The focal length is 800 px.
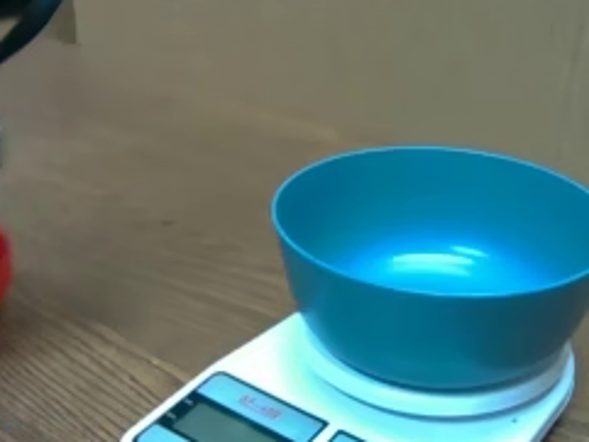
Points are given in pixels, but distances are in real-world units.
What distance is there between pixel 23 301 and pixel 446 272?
0.249m

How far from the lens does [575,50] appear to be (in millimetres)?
617

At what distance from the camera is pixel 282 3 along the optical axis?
816mm

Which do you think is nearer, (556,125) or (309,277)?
(309,277)

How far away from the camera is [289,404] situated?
379 mm

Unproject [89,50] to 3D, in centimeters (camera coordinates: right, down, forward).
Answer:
(-24.4, -21.1, 105.1)

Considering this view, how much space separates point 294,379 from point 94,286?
18.1 centimetres

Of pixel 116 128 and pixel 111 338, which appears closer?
pixel 111 338

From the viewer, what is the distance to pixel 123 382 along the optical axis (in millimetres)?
433

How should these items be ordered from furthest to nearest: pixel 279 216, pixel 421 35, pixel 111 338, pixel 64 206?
pixel 421 35
pixel 64 206
pixel 111 338
pixel 279 216

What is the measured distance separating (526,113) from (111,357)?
1.309ft

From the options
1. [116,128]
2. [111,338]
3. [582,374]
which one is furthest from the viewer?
[116,128]

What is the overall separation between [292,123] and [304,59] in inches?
2.57

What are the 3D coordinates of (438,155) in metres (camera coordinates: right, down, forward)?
(0.084, -0.038, 0.452)

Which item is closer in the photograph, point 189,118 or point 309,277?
point 309,277

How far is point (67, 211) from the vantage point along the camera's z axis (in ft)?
2.046

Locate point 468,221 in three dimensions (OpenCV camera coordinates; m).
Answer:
(0.101, 0.000, 0.454)

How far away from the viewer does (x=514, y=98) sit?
66.8cm

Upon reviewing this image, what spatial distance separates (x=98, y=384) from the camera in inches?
16.96

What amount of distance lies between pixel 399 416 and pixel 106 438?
13.7cm

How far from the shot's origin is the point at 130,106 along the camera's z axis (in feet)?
2.806

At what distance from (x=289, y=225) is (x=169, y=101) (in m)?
0.504

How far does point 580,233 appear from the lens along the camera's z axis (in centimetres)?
39.7
